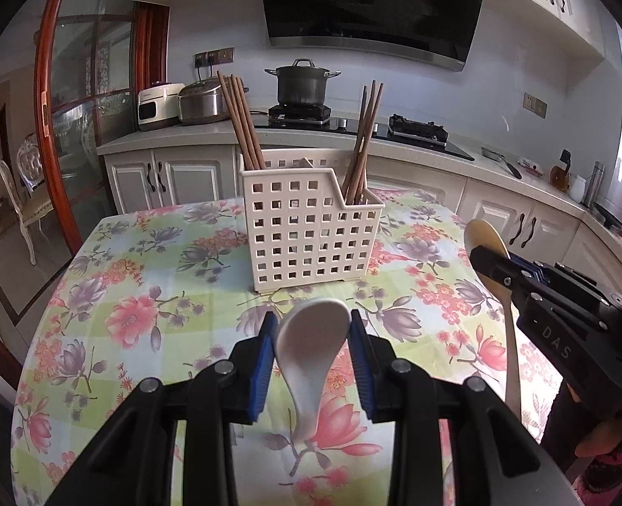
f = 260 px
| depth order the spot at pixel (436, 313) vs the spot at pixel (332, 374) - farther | The spot at pixel (436, 313) |
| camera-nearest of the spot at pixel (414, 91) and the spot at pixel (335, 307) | The spot at pixel (335, 307) |
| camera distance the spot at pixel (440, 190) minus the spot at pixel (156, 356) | 49cm |
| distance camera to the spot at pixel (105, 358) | 19cm |
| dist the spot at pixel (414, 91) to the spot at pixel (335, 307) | 127cm |
